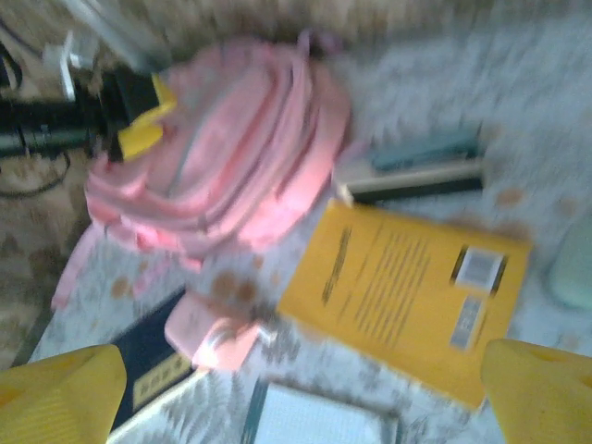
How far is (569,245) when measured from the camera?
0.271 metres

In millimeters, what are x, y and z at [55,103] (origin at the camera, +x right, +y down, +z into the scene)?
(-243, -119, 358)

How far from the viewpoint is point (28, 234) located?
652 millimetres

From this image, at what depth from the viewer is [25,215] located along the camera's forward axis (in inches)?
25.37

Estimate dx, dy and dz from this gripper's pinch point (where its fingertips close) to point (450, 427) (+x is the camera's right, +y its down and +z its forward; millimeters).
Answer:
(120, 129, 192)

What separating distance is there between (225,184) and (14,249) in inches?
18.85

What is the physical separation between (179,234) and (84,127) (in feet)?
0.509

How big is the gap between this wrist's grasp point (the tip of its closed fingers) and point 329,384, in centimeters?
28.2

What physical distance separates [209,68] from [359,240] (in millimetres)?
388

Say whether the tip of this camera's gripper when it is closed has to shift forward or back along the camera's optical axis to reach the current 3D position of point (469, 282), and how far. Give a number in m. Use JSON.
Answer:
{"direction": "forward", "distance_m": 0.218}

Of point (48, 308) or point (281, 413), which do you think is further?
point (48, 308)

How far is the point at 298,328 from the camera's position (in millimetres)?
388

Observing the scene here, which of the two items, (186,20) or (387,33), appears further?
(186,20)

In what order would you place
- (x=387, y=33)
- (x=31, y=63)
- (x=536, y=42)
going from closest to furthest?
(x=536, y=42), (x=387, y=33), (x=31, y=63)

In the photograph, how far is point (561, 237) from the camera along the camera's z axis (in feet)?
1.003

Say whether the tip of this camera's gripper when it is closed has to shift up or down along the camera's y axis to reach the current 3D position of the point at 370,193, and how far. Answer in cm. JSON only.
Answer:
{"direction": "up", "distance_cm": 6.5}

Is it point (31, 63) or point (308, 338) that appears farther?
point (31, 63)

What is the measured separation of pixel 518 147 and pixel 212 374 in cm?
41.0

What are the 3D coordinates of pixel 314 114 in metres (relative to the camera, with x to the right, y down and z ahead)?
(0.019, -0.128, 0.431)

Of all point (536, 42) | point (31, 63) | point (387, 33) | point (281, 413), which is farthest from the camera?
point (31, 63)

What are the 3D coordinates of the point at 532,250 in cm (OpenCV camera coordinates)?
(20.3, 2.5, 31.1)

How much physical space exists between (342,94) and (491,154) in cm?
20.6

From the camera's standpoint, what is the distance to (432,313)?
0.314 meters

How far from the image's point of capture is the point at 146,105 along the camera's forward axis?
37.4 cm

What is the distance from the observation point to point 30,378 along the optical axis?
0.237ft

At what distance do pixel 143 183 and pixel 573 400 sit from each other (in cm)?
52.2

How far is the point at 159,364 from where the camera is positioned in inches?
17.50
